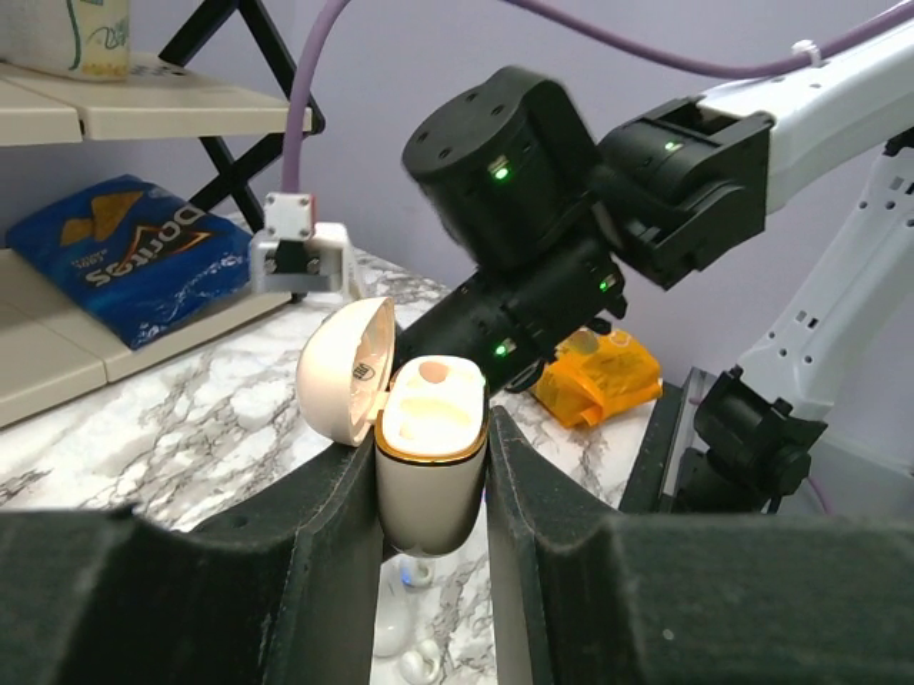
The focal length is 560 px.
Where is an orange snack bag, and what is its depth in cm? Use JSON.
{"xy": [601, 377], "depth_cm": 59.8}
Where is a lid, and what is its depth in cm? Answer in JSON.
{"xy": [347, 357], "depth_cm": 10.6}
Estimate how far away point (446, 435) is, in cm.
11.1
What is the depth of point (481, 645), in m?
0.366
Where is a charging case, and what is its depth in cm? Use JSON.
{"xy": [426, 417], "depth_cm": 11.7}
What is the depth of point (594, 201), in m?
0.253
